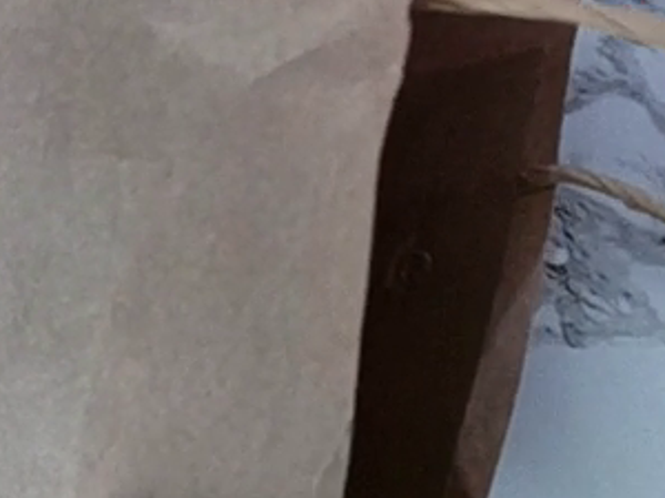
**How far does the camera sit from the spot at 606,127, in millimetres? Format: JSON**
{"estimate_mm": 211}

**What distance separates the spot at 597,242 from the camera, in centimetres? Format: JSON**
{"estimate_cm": 20.6}

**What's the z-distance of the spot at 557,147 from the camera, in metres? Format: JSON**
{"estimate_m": 0.213}

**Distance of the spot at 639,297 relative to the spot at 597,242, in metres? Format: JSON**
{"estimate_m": 0.020}

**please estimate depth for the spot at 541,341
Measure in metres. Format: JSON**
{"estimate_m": 0.205}

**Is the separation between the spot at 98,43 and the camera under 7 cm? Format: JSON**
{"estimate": false}

